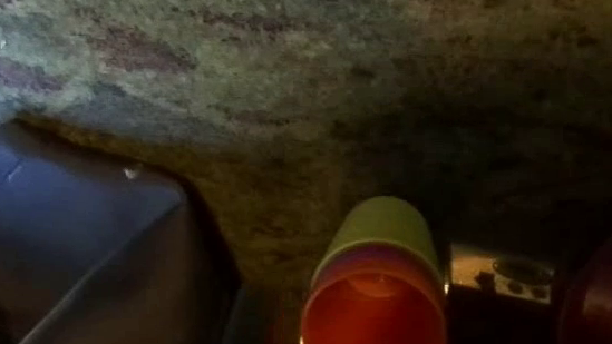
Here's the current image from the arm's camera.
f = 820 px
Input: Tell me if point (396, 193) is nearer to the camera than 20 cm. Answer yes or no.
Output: no
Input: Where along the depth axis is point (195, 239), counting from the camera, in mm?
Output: 506 mm
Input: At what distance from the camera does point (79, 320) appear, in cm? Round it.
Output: 45 cm
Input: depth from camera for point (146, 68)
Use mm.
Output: 519 mm
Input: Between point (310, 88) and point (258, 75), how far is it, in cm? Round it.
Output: 3 cm
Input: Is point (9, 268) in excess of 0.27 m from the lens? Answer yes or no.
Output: yes
